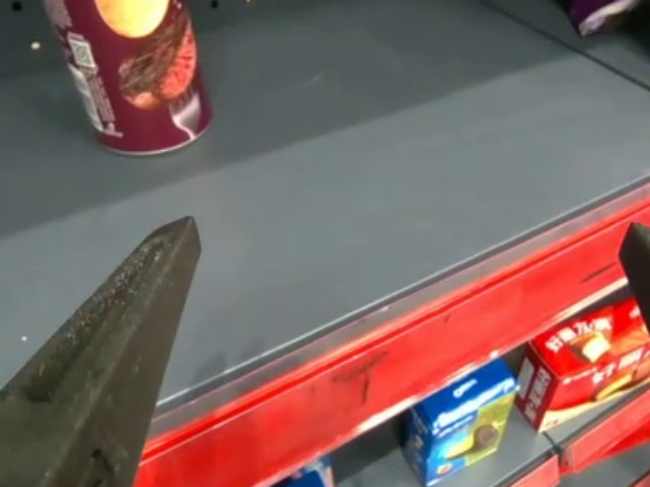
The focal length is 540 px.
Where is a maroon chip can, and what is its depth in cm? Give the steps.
Location: (118, 14)
Endpoints: (69, 65), (193, 33)
Apparent span = sqrt((193 - 69)**2 + (65 - 33)**2) = 128 px
Real span ~ 5.8 cm
Depth = focal length * real span / apparent span = 540 * 5.8 / 128 = 24.5 cm
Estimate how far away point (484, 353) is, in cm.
24.9
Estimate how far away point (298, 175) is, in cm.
27.7
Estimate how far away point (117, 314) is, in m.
0.094
